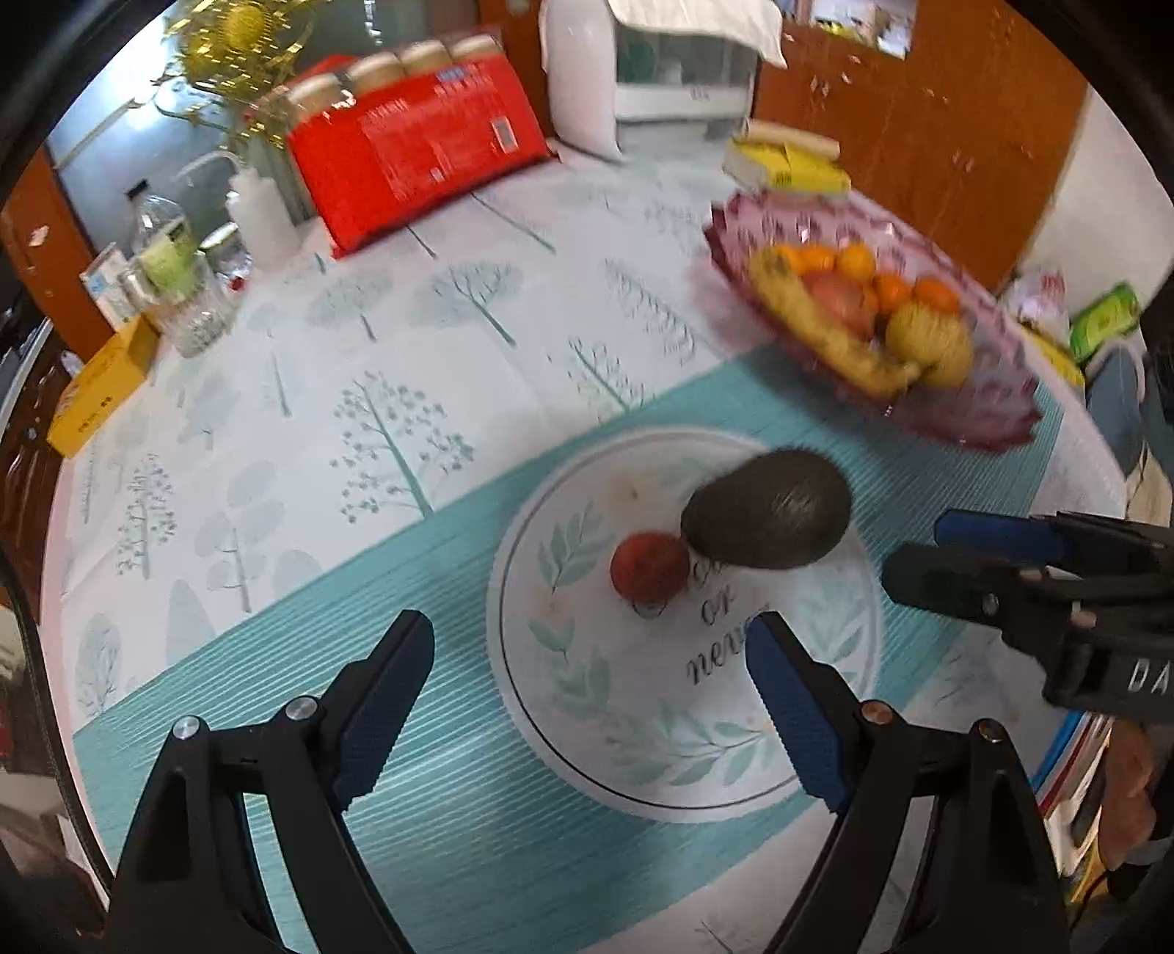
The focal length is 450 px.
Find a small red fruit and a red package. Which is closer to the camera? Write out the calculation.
Small red fruit: pixel (650, 564), depth ~ 18.8 cm
Red package: pixel (422, 140), depth ~ 32.2 cm
Compare the depths: 18.8 < 32.2
Answer: small red fruit
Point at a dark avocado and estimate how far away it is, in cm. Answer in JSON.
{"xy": [780, 511], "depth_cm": 17.8}
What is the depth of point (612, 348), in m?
0.28
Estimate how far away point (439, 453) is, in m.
0.25
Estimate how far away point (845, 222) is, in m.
0.30
